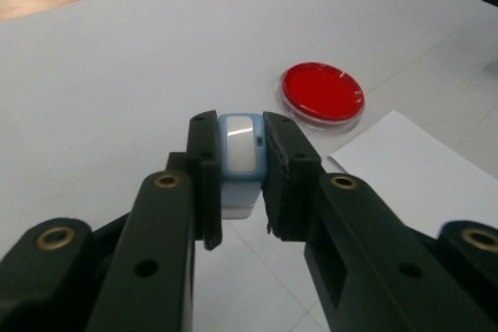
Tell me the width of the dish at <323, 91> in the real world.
about 8 centimetres
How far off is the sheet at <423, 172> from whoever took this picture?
about 25 centimetres
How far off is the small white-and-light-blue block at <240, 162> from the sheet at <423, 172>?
about 22 centimetres
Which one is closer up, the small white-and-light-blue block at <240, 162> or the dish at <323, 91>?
the small white-and-light-blue block
